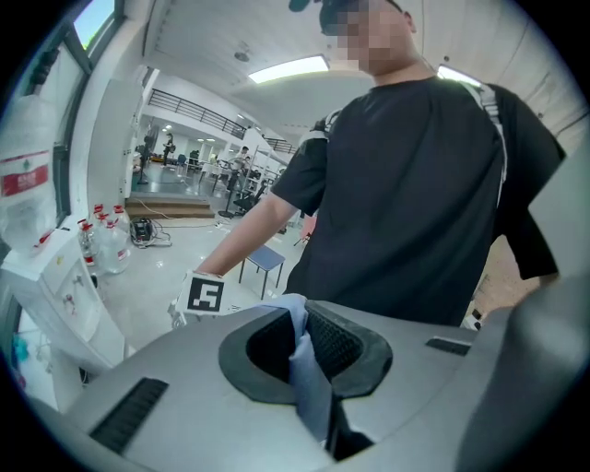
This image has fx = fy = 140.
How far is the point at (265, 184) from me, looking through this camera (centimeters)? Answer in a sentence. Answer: Relative to the camera, the point at (265, 184) sits at a depth of 348 cm.
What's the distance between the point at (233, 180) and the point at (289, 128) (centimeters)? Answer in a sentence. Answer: The point at (233, 180) and the point at (289, 128) are 222 cm apart.
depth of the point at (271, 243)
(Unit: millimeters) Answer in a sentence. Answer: Seen from the camera, the point at (271, 243) lies at a depth of 2779 mm.
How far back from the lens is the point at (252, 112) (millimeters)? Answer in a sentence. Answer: Measured from the camera, the point at (252, 112) is 2912 mm away.
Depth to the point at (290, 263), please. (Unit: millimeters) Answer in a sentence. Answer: The depth of the point at (290, 263) is 2354 mm.
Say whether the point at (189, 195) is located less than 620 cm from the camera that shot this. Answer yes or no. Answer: yes
